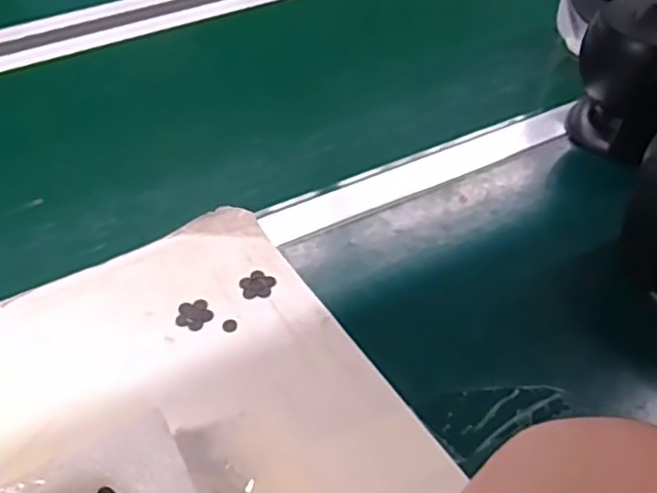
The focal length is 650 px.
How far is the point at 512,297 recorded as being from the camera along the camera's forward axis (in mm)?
560

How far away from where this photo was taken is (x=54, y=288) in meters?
0.485

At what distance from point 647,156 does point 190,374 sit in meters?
0.341

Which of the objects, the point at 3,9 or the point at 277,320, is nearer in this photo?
the point at 277,320

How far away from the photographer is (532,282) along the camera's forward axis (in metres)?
0.550

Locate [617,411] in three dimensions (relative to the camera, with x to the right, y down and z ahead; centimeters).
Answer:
(21.0, 12.0, 48.3)

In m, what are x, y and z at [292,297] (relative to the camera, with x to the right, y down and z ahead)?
(-0.026, 0.038, 0.475)

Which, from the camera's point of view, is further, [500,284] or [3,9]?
[3,9]

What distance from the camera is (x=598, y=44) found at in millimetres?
580

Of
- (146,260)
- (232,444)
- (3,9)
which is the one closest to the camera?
(232,444)

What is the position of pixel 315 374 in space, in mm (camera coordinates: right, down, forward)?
(-9, 83, 422)

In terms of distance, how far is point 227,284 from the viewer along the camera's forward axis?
0.486 meters

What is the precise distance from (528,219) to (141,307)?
33.1 centimetres

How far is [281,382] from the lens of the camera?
421 millimetres

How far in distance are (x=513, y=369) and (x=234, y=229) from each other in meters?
0.259

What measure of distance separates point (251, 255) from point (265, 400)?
0.430ft

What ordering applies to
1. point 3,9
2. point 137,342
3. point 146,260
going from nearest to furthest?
point 137,342, point 146,260, point 3,9

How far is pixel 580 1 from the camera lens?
0.722 metres

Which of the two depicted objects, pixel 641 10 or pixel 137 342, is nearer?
pixel 137 342

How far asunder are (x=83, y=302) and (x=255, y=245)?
0.136 meters

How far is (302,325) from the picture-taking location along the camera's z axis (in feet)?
1.495

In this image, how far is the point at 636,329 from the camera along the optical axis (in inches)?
18.84

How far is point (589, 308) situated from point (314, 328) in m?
0.219
